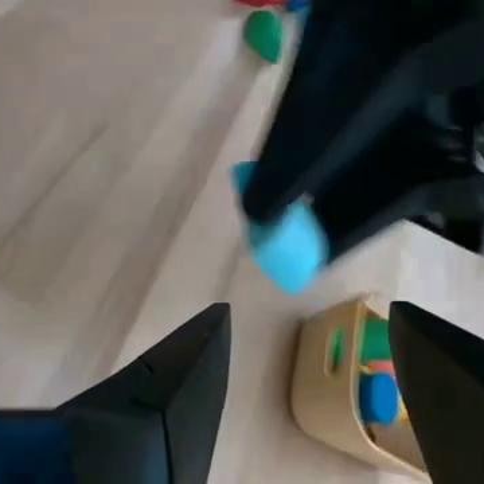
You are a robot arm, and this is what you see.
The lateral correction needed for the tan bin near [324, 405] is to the right.
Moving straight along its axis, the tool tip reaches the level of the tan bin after 113 millimetres.
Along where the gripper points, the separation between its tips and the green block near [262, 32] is 311 millimetres.
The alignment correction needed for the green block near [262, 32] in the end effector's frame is 13 millimetres left and 94 millimetres up.
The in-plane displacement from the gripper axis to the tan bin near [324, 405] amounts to 25 millimetres right and 125 millimetres down.
